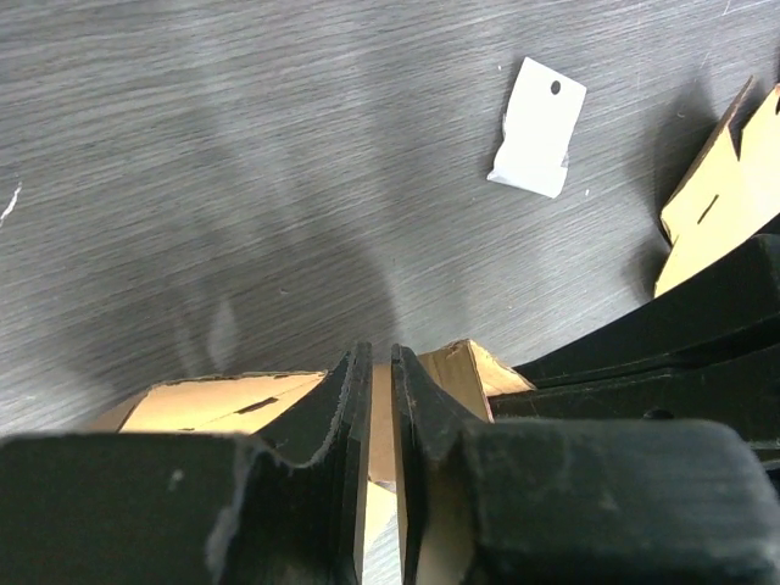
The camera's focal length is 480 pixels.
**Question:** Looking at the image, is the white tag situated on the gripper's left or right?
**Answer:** Right.

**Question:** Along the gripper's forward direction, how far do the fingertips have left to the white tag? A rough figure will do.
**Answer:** 17 cm.

